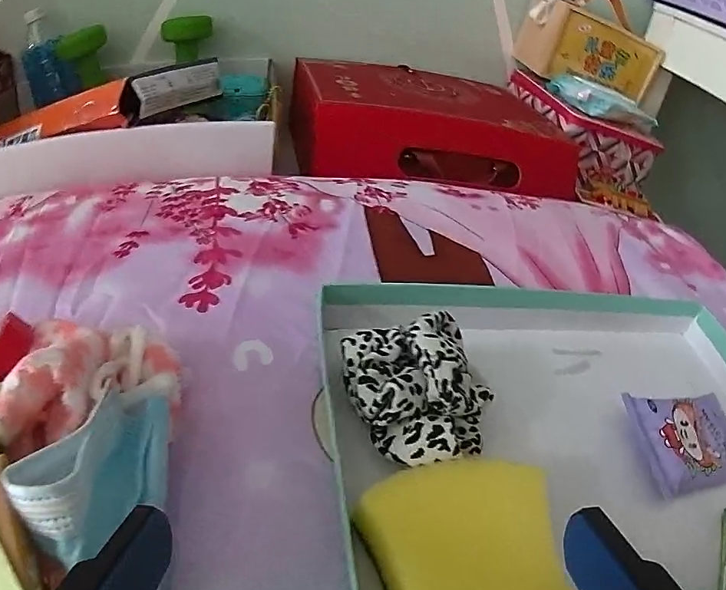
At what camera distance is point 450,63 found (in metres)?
0.681

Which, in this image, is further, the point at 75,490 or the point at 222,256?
the point at 222,256

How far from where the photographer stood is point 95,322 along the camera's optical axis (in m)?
0.235

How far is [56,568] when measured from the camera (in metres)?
0.093

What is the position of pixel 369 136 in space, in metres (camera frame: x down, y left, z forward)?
(-0.164, -0.007, 0.469)

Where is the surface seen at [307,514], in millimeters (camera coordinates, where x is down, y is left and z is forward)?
(86, 22, 172)

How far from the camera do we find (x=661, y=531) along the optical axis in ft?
0.583

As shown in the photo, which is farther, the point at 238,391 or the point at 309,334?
the point at 309,334

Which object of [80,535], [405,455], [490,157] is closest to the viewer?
[80,535]

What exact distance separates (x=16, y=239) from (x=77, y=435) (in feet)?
0.829

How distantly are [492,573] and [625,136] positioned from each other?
65.0 cm

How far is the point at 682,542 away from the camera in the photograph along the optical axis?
6.78 inches

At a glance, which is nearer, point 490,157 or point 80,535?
point 80,535

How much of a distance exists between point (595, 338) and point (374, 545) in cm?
21.3

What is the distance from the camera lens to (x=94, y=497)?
0.363 feet

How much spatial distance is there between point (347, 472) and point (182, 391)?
8.7cm

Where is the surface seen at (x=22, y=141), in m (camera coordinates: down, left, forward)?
(-0.172, 0.337, 0.368)

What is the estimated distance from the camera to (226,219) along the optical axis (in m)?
0.326

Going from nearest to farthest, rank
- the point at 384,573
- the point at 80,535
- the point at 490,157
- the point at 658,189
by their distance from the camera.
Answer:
1. the point at 80,535
2. the point at 384,573
3. the point at 490,157
4. the point at 658,189

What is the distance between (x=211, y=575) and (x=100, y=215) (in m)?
0.278

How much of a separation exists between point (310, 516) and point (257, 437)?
0.144ft

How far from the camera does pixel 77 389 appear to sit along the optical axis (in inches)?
5.42

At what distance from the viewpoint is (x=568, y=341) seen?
10.88 inches
